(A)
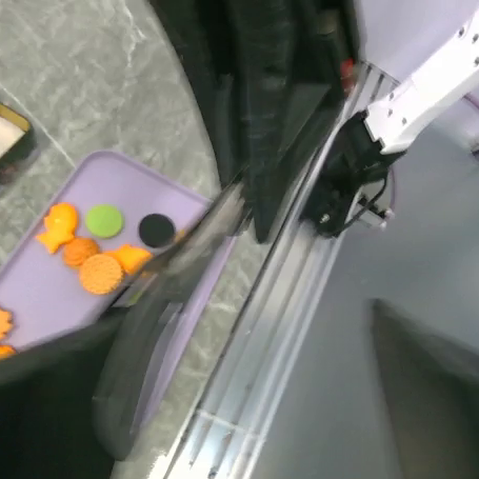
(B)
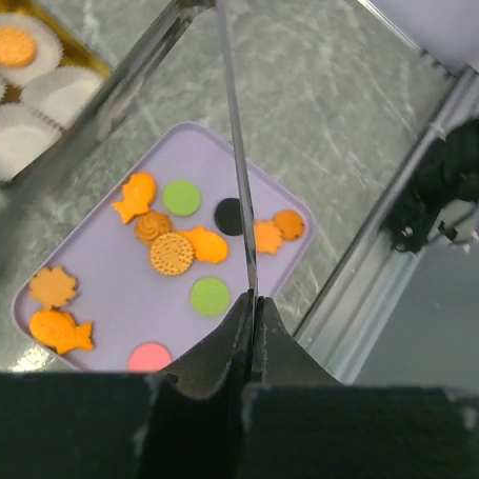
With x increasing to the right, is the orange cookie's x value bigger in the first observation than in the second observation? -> no
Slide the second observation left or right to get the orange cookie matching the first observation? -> left
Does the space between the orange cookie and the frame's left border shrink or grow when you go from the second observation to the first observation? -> shrink
